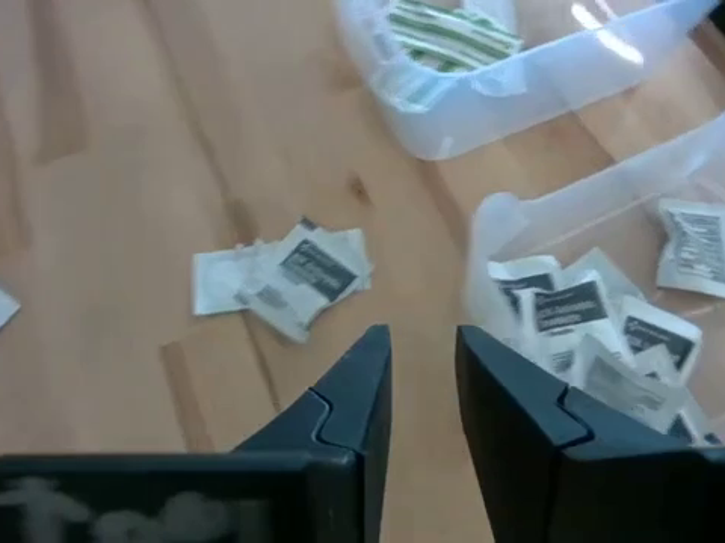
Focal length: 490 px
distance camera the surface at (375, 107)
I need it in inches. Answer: 11.7 inches
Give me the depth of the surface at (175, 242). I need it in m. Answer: 0.268 meters
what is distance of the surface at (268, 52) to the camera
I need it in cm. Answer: 31.3 centimeters
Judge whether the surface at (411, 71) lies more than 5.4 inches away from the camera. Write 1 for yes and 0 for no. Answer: 1
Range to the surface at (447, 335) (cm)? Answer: 25.0 centimeters
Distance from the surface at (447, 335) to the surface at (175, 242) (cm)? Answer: 15.2 centimeters
